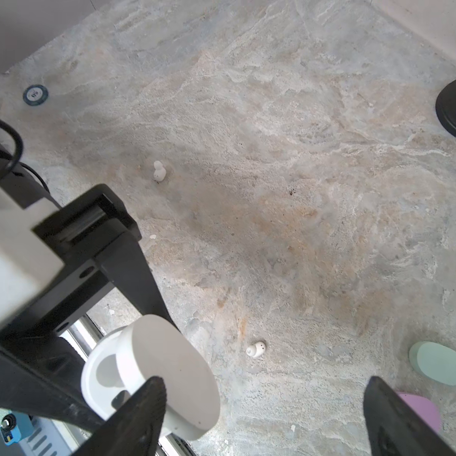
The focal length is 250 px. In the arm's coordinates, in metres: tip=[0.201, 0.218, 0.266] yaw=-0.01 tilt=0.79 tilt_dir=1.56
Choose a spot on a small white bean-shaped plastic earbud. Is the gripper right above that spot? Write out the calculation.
Small white bean-shaped plastic earbud: at (255, 349)
Where the gripper would land: (257, 354)
Offset right in the image: about -0.002 m
Offset up in the image: about 0.006 m
Image right, in the arm's axes = (cos(yaw), sin(yaw)) = (cos(-0.01), sin(-0.01)) = (1.000, -0.010)
Image up, in the arm's axes = (-sin(yaw), cos(yaw)) = (0.010, 1.000)
Move = offset right * image right + offset up * image up = -0.002 * (1.000, -0.010) + 0.006 * (0.010, 1.000) = (-0.002, 0.006) m
Target = tip + move = (0.201, 0.218) + (-0.002, 0.006) = (0.199, 0.224) m
Distance to move = sqrt((-0.002)^2 + 0.006^2) = 0.006 m
Lined up (within 0.02 m)? 0.006 < 0.02, so yes
